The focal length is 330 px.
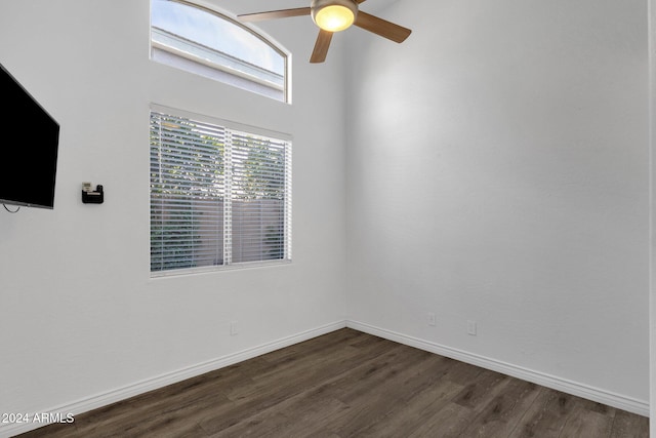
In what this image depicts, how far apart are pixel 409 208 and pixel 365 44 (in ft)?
6.87

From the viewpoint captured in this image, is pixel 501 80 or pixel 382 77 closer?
pixel 501 80

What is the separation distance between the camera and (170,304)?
2.75 meters

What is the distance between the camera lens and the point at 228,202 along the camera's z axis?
3.20 m

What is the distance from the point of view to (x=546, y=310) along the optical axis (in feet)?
8.92

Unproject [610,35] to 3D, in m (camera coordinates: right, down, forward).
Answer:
(2.06, -1.34, 2.42)

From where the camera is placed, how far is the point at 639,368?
92.0 inches

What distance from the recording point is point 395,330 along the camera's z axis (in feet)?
12.3

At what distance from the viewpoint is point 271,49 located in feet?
12.0

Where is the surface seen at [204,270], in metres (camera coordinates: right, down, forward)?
(-1.12, 0.46, 3.01)

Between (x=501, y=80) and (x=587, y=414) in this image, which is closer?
(x=587, y=414)

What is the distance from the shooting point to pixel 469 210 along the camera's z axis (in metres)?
3.15

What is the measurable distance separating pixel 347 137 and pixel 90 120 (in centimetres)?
273

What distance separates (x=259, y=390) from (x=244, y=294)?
2.98 feet

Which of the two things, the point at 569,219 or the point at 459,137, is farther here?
the point at 459,137

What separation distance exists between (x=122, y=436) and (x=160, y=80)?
2549 millimetres

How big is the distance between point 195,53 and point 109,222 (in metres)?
1.69

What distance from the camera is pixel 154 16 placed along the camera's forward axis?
2797mm

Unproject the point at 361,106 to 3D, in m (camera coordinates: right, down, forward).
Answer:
(0.41, -1.39, 4.11)

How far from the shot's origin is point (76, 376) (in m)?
2.30

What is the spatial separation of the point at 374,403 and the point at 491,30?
10.9ft

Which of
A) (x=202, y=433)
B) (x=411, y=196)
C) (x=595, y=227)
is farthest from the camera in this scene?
(x=411, y=196)

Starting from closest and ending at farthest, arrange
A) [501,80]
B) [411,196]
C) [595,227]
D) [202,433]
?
[202,433], [595,227], [501,80], [411,196]
